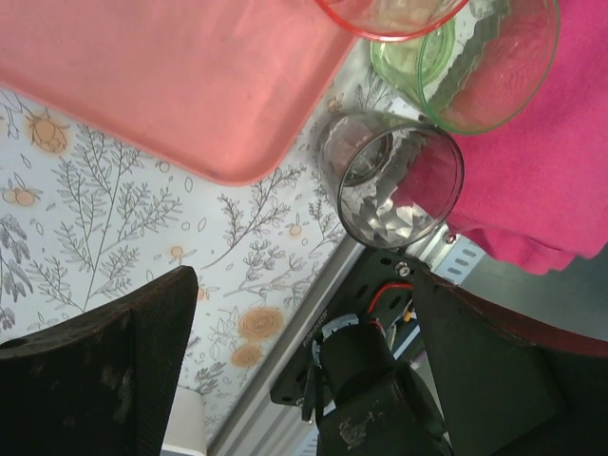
Operator: Would a person carrying the magenta cloth @ <533, 204> over to the salmon-pink tray @ <212, 85> have to move it toward the right or the left side of the photo?
a) right
b) left
Robot: b
Operator: Say the robot moves its gripper 20 centimetres forward in the direction it's pointing. Would the fingertips end up past where they'd be level with the salmon-pink tray @ <212, 85>?
a) No
b) Yes
Robot: b
Operator: Considering only the vertical axis of the image, is the magenta cloth @ <533, 204> down or up from the salmon-pink tray @ <212, 85>?
a) up
b) down
Robot: b
Operator: If the gripper moves 18 centimetres straight forward, do its fingertips undershoot the position level with the magenta cloth @ <533, 204>?
a) Yes
b) No
Robot: b
